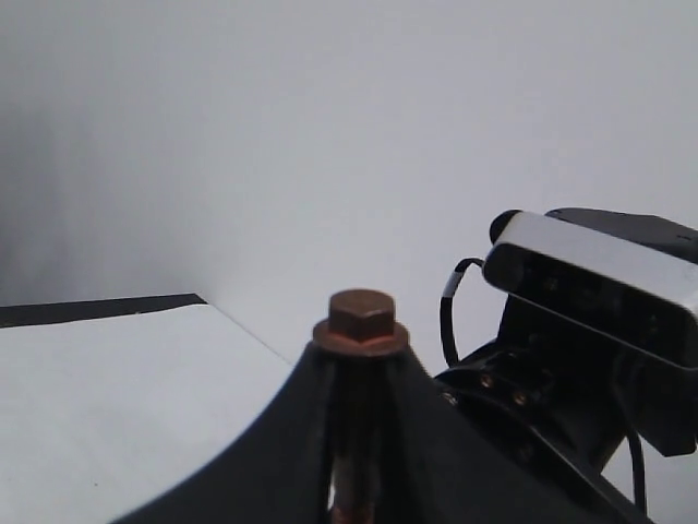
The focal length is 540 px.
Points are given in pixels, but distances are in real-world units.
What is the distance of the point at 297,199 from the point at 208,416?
1.011ft

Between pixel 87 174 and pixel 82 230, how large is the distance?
9.7cm

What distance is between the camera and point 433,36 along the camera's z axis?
64.3cm

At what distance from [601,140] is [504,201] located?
0.119m

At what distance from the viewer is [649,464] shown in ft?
1.914

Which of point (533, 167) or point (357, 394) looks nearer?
point (357, 394)

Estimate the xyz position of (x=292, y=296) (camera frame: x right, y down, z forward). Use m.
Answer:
(-0.082, 0.083, 0.775)

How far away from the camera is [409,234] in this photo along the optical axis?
688 mm

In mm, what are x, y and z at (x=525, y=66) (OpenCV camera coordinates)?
(195, -192, 605)

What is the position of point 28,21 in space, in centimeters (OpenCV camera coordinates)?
(-53.8, -36.4, 91.0)

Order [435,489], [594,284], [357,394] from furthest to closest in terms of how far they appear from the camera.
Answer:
1. [594,284]
2. [357,394]
3. [435,489]

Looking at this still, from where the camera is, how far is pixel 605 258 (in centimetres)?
17.4

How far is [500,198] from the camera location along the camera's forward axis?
0.633 metres

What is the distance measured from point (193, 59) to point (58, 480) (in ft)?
1.918

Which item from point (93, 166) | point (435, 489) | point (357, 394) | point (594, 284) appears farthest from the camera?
point (93, 166)

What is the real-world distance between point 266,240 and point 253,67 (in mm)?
244

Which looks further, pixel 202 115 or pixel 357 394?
pixel 202 115

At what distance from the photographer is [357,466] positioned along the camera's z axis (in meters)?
0.106

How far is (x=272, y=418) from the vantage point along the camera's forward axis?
0.084 m

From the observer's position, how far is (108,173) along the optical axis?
0.887 m

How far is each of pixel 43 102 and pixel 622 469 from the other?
1005 millimetres

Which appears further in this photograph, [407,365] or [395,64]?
[395,64]

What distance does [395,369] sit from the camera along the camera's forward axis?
102 mm
